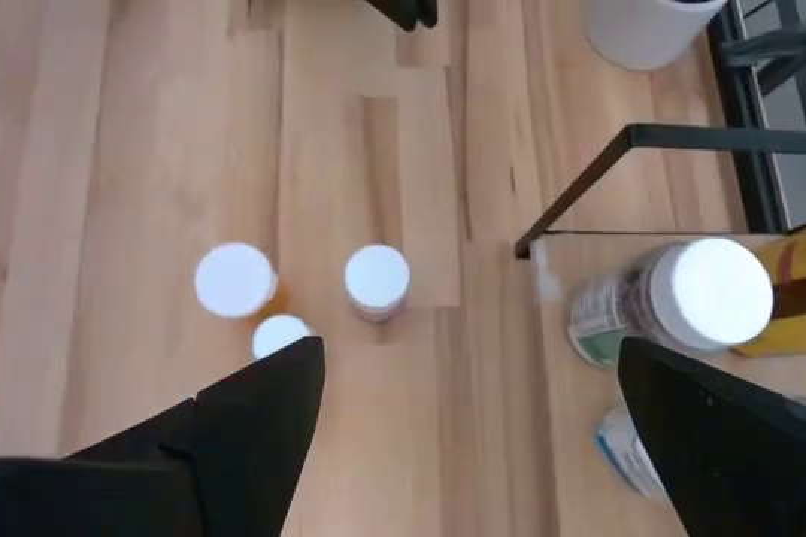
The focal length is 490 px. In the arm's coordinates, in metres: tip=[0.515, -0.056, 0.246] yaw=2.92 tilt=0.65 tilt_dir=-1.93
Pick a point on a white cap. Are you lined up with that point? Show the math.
White cap: pixel (712, 293)
Where the gripper would land, going straight down: (415, 394)
Gap right in the picture ~ 0.123 m
Gap up in the picture ~ 0.038 m
Picture right, in the arm's axes = (cos(yaw), sin(yaw)) = (cos(2.92), sin(2.92)) = (-0.976, 0.220)
Picture up, in the arm's axes = (-sin(yaw), cos(yaw)) = (-0.220, -0.976)
Move = gap right * picture right + gap up * picture up = 0.123 * (-0.976, 0.220) + 0.038 * (-0.220, -0.976) = (-0.128, -0.010) m
Goal = tip + move = (0.515, -0.056) + (-0.128, -0.010) = (0.387, -0.066) m
Length of the move = sqrt((-0.128)**2 + (-0.010)**2) = 0.128 m
Lined up (within 0.02 m)? 0.128 >= 0.02, so no
